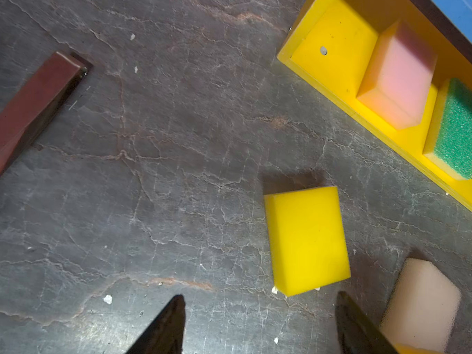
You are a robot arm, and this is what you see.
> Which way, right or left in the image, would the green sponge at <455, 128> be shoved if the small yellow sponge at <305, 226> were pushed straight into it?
Right
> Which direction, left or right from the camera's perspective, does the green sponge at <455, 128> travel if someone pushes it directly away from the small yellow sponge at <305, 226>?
Right
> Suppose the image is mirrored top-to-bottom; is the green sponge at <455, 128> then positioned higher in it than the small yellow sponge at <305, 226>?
No
